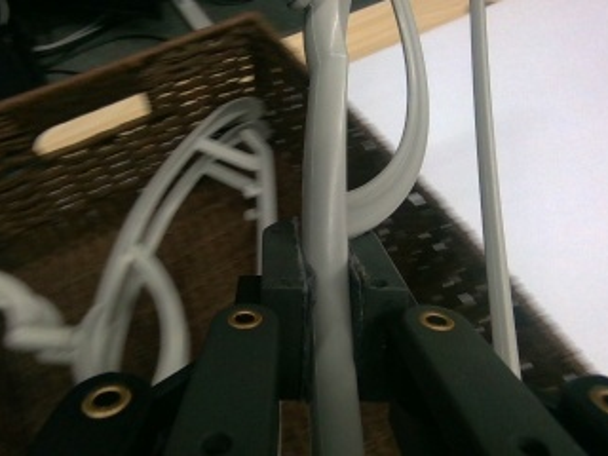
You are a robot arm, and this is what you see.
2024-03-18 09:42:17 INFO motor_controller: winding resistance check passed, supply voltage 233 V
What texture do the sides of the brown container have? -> Woven
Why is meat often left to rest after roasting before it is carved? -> Resting allows the meat to retain more of its juices when it is carved.
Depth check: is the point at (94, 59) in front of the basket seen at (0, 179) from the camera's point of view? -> Nope
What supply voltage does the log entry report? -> The log entry reports a supply voltage of 233 V.
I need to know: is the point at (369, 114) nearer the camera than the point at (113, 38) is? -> Yep
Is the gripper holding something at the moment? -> Yes, the gripper is holding a pale grey object between its jaws.
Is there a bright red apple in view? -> No, there is not.
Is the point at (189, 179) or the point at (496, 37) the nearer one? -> The point at (189, 179) is closer to the camera.
